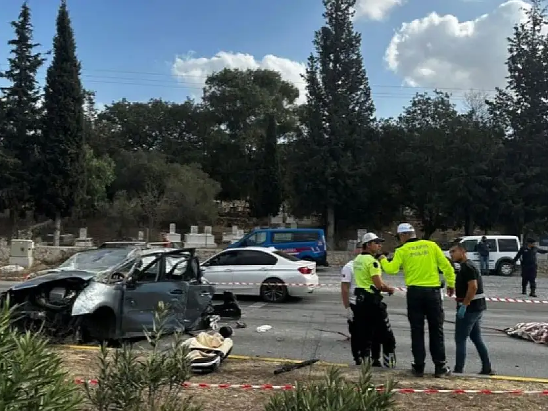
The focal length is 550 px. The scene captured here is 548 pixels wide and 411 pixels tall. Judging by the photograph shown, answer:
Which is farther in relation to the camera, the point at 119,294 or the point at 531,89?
the point at 531,89

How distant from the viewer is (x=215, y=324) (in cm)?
968

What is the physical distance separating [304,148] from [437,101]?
480 inches

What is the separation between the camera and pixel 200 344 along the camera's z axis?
680 cm

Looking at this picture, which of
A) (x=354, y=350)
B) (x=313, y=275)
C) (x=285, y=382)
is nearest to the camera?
(x=285, y=382)

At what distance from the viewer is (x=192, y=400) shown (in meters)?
5.00

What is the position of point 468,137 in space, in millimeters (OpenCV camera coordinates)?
(14098, -4907, 39971)

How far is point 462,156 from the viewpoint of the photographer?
129ft

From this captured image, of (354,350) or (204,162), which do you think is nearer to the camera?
(354,350)

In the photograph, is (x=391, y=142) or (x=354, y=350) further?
(x=391, y=142)

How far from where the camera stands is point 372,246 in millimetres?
7269

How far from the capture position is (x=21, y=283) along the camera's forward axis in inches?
323

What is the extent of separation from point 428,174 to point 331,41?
12.9 metres

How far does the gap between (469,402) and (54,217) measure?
38.8 metres

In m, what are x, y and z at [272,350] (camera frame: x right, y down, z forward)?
(-0.02, 2.23, 8.54)

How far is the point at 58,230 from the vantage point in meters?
38.6

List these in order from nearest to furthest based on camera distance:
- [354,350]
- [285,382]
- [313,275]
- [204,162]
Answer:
[285,382], [354,350], [313,275], [204,162]

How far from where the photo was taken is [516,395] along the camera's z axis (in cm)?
559

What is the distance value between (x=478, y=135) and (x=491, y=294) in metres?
25.1

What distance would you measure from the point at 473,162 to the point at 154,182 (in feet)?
81.9

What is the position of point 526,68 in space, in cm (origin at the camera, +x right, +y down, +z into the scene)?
(1778, -963, 3882)

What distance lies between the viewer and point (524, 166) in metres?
37.5

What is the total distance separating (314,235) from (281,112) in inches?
1436
